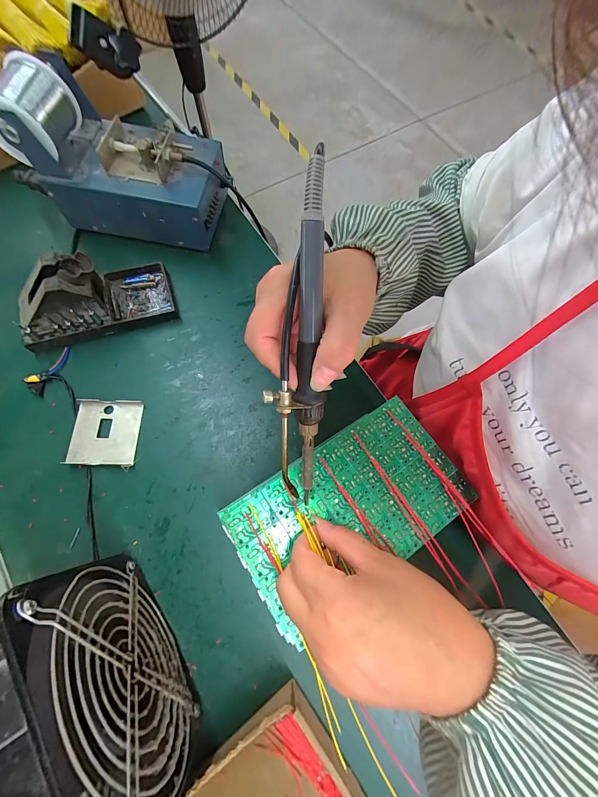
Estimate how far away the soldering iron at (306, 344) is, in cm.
19.2
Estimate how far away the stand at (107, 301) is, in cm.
34.0
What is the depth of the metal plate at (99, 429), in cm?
32.6
